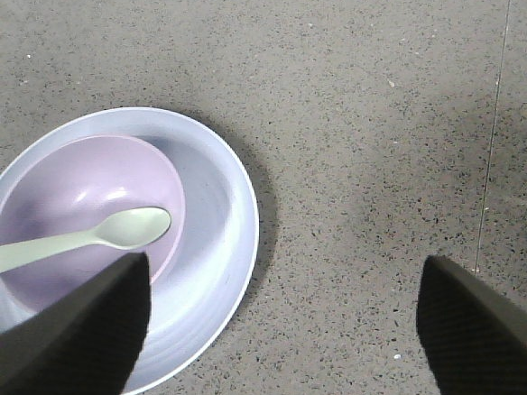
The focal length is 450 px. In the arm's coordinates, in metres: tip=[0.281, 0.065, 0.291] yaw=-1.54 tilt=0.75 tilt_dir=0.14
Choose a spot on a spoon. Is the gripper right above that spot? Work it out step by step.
Spoon: at (131, 229)
Spot straight below the gripper: (313, 325)
Error right in the image: about -0.136 m
Error up in the image: about 0.067 m
Image right, in the arm's axes = (cos(yaw), sin(yaw)) = (cos(-1.54), sin(-1.54)) = (0.031, -1.000)
Image up, in the arm's axes = (-sin(yaw), cos(yaw)) = (1.000, 0.031)
Move = error right * image right + error up * image up = -0.136 * (0.031, -1.000) + 0.067 * (1.000, 0.031) = (0.063, 0.138) m
Target = tip + move = (0.281, 0.065) + (0.063, 0.138) = (0.344, 0.203) m
Distance to move = sqrt(0.063^2 + 0.138^2) = 0.152 m
Lined up (within 0.02 m)? 0.152 >= 0.02, so no
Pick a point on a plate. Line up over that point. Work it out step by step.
Plate: at (199, 290)
Spot straight below the gripper: (313, 325)
Error right in the image: about -0.083 m
Error up in the image: about 0.024 m
Image right, in the arm's axes = (cos(yaw), sin(yaw)) = (cos(-1.54), sin(-1.54)) = (0.031, -1.000)
Image up, in the arm's axes = (-sin(yaw), cos(yaw)) = (1.000, 0.031)
Move = error right * image right + error up * image up = -0.083 * (0.031, -1.000) + 0.024 * (1.000, 0.031) = (0.021, 0.084) m
Target = tip + move = (0.281, 0.065) + (0.021, 0.084) = (0.302, 0.149) m
Distance to move = sqrt(0.021^2 + 0.084^2) = 0.087 m
Lined up to begin with (within 0.02 m)? 0.087 >= 0.02, so no
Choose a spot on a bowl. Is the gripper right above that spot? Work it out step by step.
Bowl: at (93, 178)
Spot straight below the gripper: (313, 325)
Error right in the image: about -0.172 m
Error up in the image: about 0.110 m
Image right, in the arm's axes = (cos(yaw), sin(yaw)) = (cos(-1.54), sin(-1.54)) = (0.031, -1.000)
Image up, in the arm's axes = (-sin(yaw), cos(yaw)) = (1.000, 0.031)
Move = error right * image right + error up * image up = -0.172 * (0.031, -1.000) + 0.110 * (1.000, 0.031) = (0.105, 0.175) m
Target = tip + move = (0.281, 0.065) + (0.105, 0.175) = (0.386, 0.240) m
Distance to move = sqrt(0.105^2 + 0.175^2) = 0.204 m
Lined up (within 0.02 m)? 0.204 >= 0.02, so no
